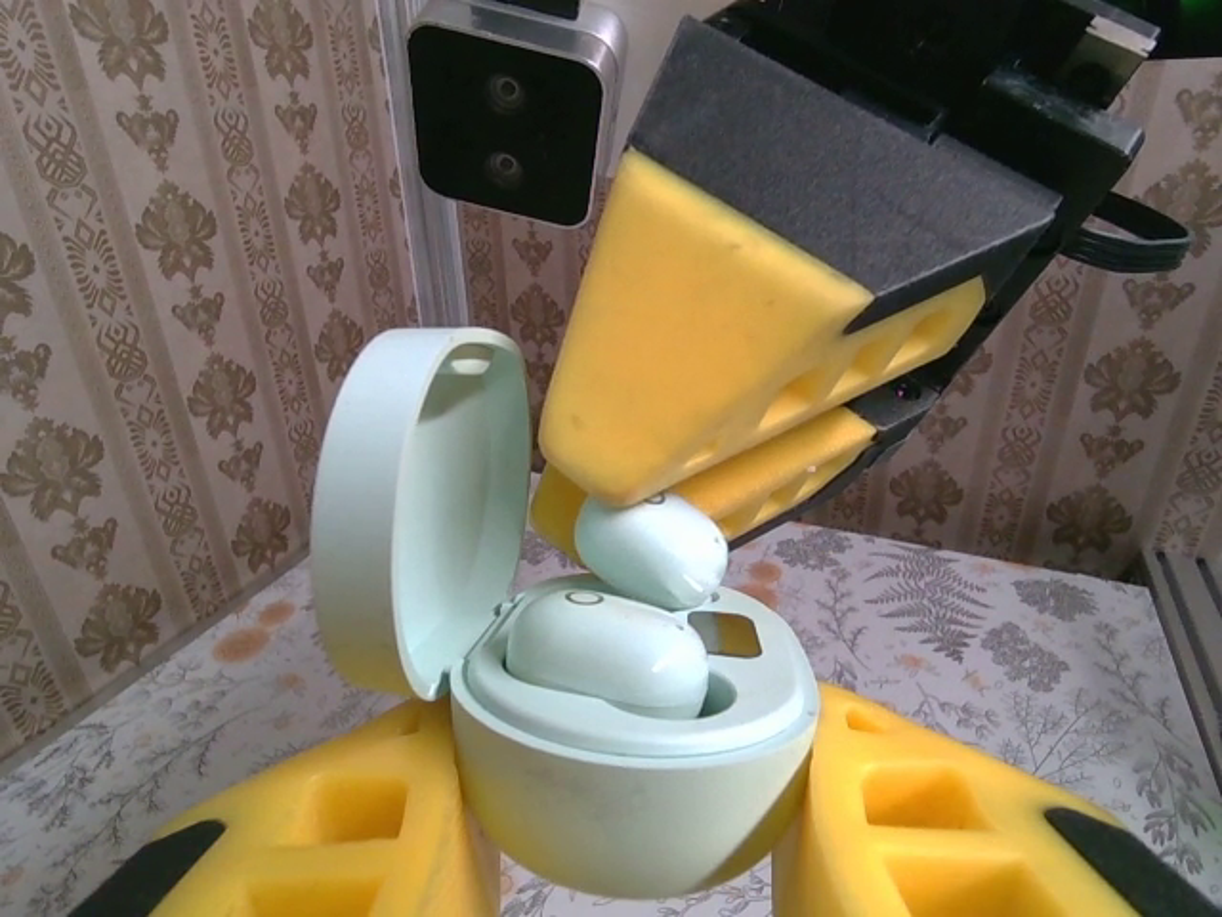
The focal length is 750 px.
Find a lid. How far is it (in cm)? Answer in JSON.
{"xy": [422, 488], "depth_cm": 9.1}
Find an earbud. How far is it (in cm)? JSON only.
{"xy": [655, 549], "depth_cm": 9.3}
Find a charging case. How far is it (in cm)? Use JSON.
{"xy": [617, 803], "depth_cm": 7.0}
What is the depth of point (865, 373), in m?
0.10
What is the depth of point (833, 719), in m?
0.08
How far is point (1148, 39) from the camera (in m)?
0.10
